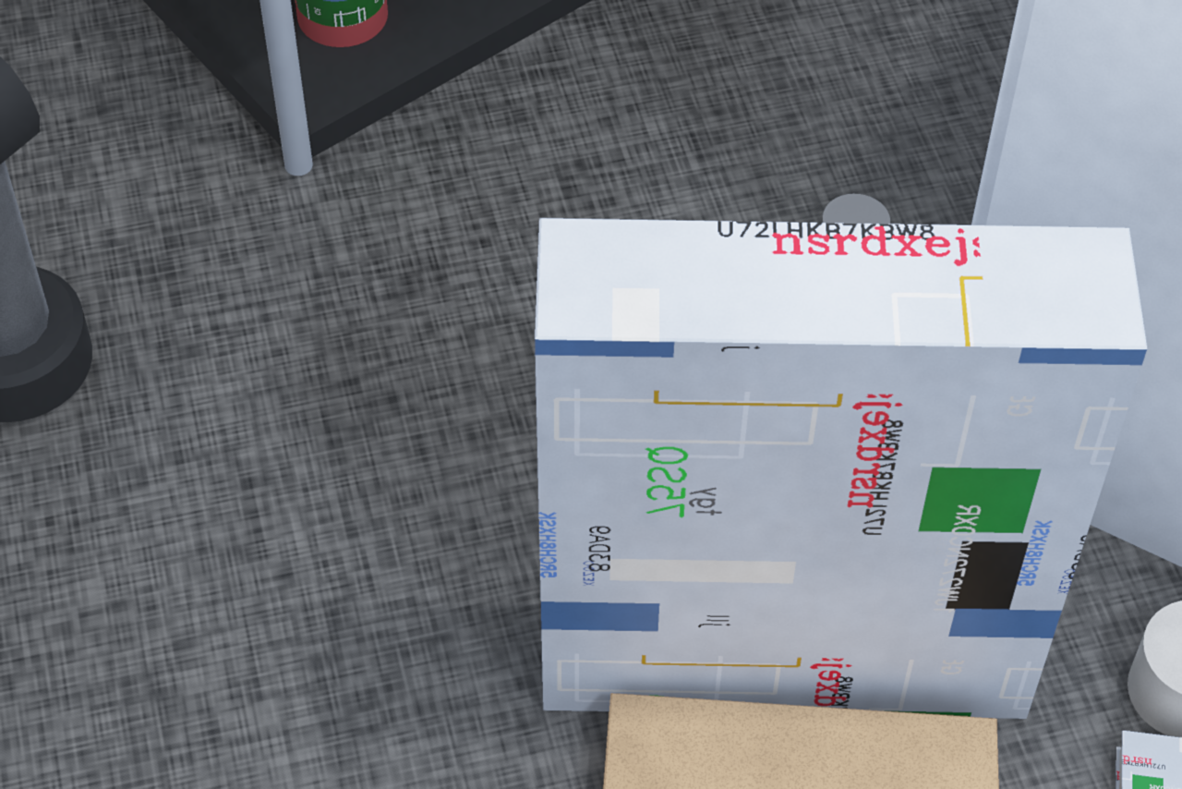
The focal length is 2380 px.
[INFO] the box located at x=821, y=455 camera depth: 875 mm
[INFO] lens-to-spot at pixel x=871, y=184 distance: 1217 mm
[INFO] the spot at pixel x=838, y=326 distance from lens: 823 mm
[INFO] more remote of the spot at pixel x=166, y=722 and the spot at pixel x=587, y=82: the spot at pixel x=587, y=82
[INFO] the spot at pixel x=270, y=40 depth: 1140 mm
[INFO] farther-by the spot at pixel x=246, y=79 vs the spot at pixel x=1166, y=163: 330 mm
[INFO] estimated 3D distance, the box located at x=821, y=455 to the spot at pixel x=838, y=326: 70 mm
[INFO] the spot at pixel x=1166, y=163 ↔ the spot at pixel x=166, y=722 distance: 483 mm
